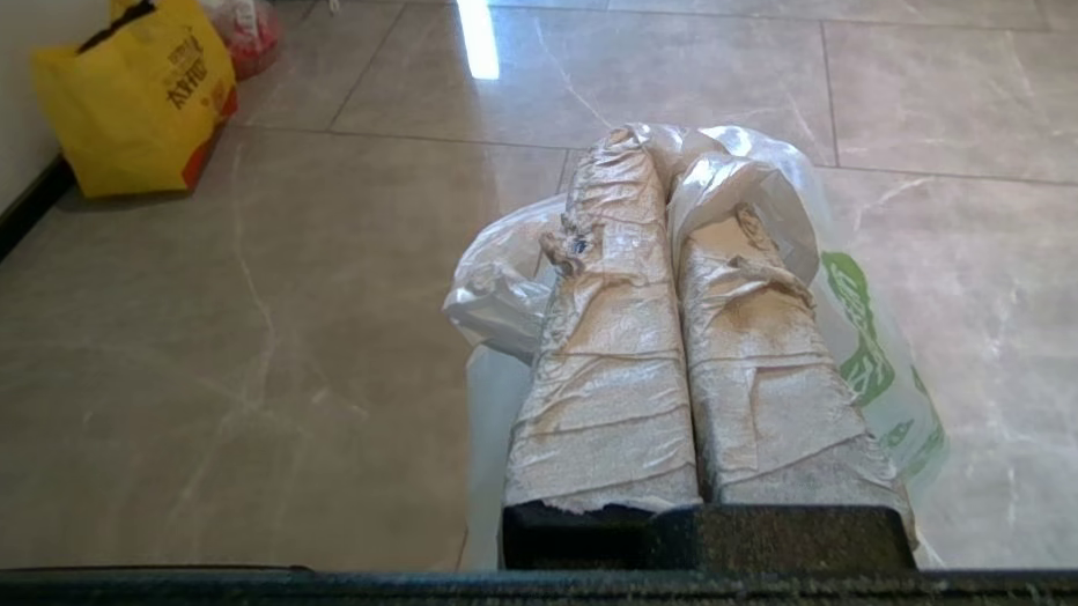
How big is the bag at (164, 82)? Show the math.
True span ≈ 27.9 cm
Endpoints: (60, 143), (224, 47)
Span in pixels = sqrt((224 - 60)^2 + (143 - 47)^2) = 190 px
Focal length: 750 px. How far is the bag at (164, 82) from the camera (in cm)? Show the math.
Distance from the camera = focal length * true span / span in pixels = 750 * 27.9 / 190 = 110.1 cm
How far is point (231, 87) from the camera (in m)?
1.257
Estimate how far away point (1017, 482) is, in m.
0.790
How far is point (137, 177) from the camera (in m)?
1.093
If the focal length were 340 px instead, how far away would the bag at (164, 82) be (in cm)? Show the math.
Distance from the camera = focal length * true span / span in pixels = 340 * 27.9 / 190 = 49.9 cm
